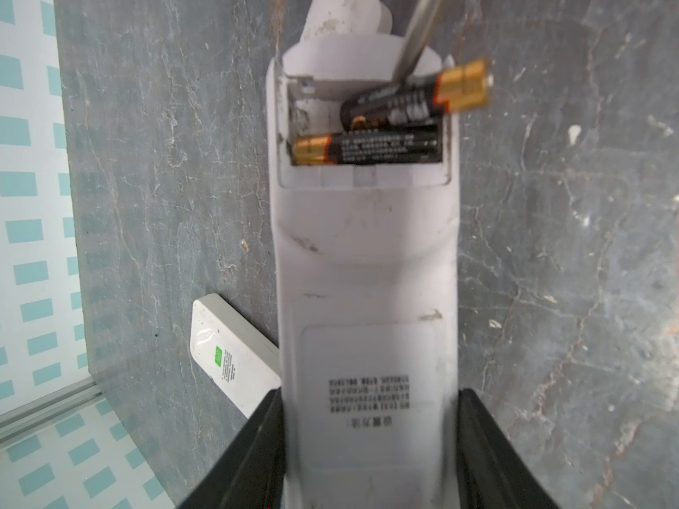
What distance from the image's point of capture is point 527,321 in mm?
105

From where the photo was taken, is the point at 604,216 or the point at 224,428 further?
the point at 224,428

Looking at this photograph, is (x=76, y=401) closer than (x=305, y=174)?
No

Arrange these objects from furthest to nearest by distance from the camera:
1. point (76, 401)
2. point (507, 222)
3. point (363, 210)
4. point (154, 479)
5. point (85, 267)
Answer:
point (76, 401)
point (154, 479)
point (85, 267)
point (507, 222)
point (363, 210)

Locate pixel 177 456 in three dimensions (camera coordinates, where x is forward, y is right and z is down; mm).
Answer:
(360, -185, 218)

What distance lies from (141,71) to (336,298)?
27.0 centimetres

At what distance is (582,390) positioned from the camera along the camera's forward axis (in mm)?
98

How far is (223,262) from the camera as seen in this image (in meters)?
0.226

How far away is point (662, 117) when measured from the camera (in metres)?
0.072

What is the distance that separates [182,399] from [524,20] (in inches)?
15.23

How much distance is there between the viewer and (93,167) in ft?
1.129

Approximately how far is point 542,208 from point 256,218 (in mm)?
159

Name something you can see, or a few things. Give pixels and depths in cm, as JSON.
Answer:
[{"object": "white remote control", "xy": [367, 272], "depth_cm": 8.2}, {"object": "batteries", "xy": [367, 147], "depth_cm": 8.0}]

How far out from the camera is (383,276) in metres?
0.082

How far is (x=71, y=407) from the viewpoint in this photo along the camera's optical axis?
0.549 metres

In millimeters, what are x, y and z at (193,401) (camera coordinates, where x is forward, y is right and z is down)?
(305, -142, 136)

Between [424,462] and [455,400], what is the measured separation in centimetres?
1.9

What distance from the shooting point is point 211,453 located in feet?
0.991
